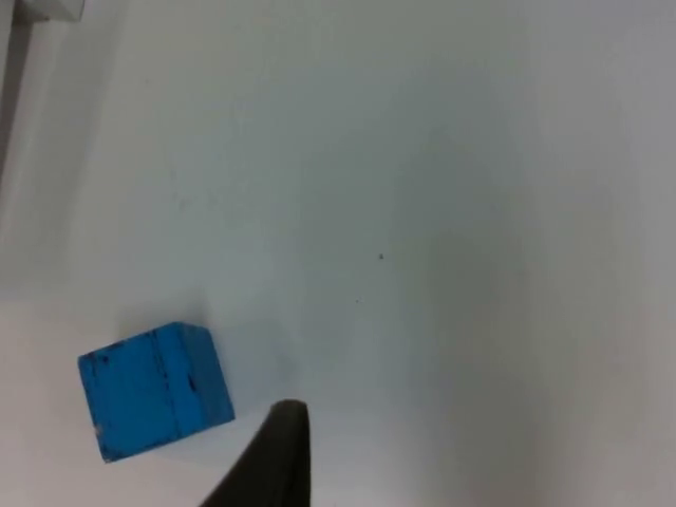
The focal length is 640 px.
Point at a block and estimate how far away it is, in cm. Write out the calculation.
Location: (153, 392)
Edge pixels: (90, 409), (219, 366)
Apparent size = √((219 - 90)² + (409 - 366)²) = 136 px
Real size ≈ 6.4 cm
Depth = focal length × real size / apparent size = 640 × 6.4 / 136 = 30.1 cm
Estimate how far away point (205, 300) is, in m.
0.341
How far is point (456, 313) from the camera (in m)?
0.327
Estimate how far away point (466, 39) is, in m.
0.355
